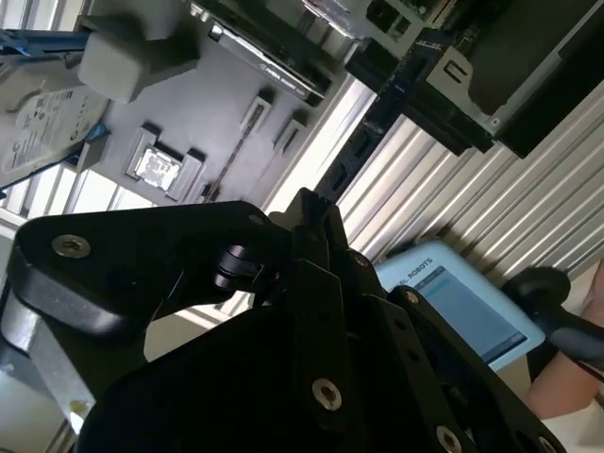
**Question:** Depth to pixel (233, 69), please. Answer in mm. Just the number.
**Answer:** 324

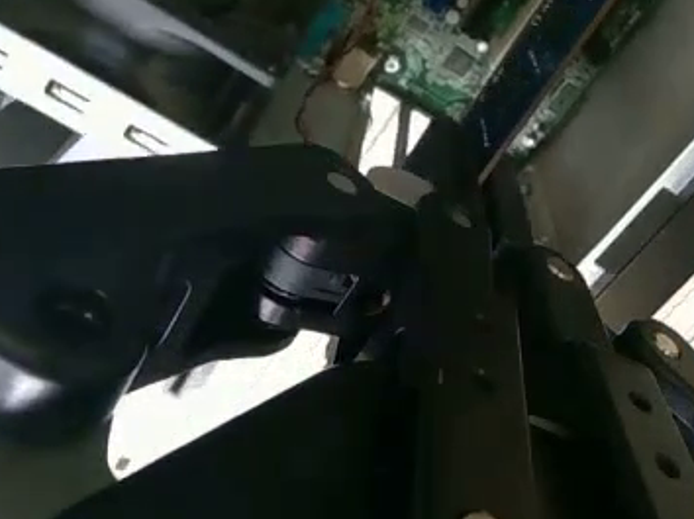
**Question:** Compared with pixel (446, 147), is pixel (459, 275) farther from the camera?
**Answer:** No.

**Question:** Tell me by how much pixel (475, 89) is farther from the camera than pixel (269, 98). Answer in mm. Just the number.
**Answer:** 119

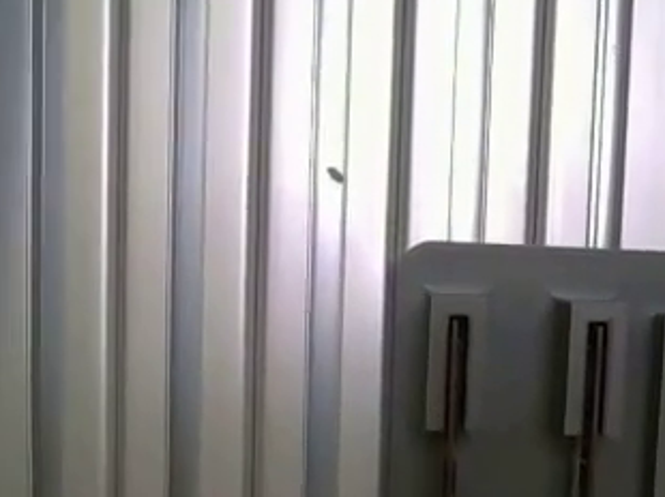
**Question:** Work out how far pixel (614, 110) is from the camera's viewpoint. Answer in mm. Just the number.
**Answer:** 241

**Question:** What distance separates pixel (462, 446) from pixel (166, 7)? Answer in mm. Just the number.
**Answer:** 149

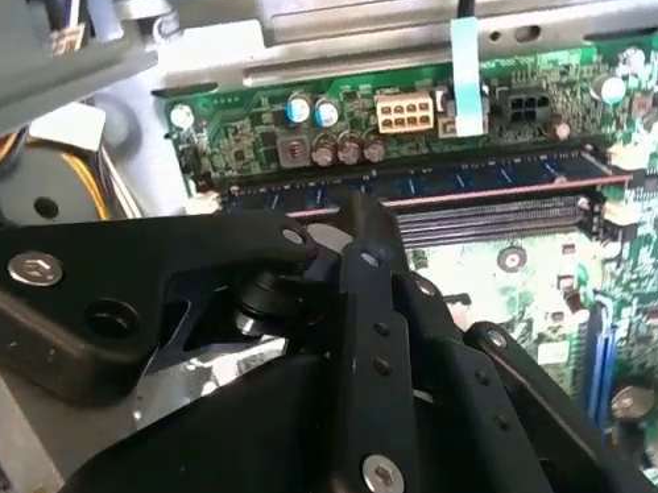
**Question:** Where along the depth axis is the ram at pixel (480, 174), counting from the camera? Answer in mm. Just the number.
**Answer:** 173

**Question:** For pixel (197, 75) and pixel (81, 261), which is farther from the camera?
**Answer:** pixel (197, 75)

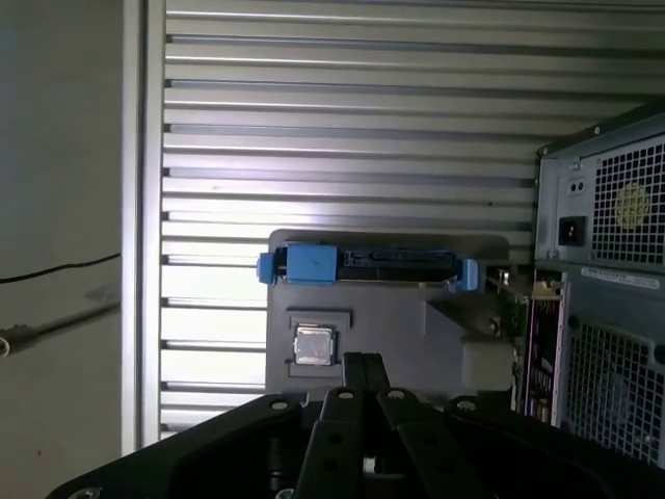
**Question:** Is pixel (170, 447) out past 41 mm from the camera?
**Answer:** Yes.

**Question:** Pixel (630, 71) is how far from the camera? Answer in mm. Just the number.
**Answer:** 366

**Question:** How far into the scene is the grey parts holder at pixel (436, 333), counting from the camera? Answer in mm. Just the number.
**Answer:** 320

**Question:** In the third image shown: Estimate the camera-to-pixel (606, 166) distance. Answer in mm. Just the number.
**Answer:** 241

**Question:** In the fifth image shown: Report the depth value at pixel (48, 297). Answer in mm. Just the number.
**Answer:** 1199

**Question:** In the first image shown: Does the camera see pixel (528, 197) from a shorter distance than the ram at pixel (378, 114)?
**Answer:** No.

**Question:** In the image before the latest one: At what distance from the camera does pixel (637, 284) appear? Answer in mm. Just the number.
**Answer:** 214

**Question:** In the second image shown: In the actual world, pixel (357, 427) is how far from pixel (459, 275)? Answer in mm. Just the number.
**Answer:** 29

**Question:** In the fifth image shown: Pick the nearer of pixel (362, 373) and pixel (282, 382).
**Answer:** pixel (362, 373)

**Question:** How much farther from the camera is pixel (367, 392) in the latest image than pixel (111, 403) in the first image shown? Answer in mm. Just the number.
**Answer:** 72

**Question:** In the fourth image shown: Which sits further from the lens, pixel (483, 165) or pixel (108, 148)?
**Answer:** pixel (108, 148)

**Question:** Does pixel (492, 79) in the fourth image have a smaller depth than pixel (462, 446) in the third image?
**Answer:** Yes.

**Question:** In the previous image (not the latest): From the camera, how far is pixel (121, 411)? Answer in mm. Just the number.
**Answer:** 70

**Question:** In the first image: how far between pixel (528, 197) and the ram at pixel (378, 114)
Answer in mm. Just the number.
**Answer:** 329

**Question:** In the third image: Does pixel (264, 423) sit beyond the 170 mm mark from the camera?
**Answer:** Yes.

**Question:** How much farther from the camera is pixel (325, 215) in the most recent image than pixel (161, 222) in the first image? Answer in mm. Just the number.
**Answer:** 282

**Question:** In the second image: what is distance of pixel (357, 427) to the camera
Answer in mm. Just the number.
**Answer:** 81

